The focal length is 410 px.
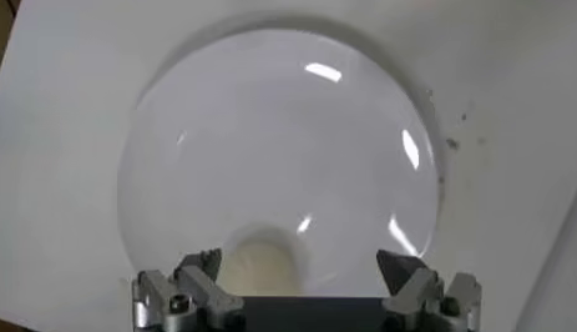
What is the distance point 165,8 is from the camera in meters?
0.39

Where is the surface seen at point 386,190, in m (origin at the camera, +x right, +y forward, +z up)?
(0.098, 0.416, -0.024)

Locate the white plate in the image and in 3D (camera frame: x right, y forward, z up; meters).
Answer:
(253,142), at (-0.034, 0.404, 0.022)

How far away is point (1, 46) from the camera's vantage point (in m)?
1.05

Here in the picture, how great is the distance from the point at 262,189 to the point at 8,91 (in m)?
0.26

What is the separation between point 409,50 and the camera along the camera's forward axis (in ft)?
1.34

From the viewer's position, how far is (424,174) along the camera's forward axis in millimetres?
408

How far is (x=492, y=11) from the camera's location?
1.336 feet

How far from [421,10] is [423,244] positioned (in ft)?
0.76

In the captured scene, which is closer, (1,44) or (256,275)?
(256,275)

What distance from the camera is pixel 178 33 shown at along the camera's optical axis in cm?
39.5

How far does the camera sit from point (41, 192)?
0.40 metres

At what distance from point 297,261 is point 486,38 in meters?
0.29

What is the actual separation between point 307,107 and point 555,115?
255mm

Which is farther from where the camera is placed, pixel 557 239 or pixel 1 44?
pixel 1 44

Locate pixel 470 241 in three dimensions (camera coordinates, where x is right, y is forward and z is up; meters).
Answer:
(0.190, 0.434, -0.079)

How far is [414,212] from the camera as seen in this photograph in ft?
1.37
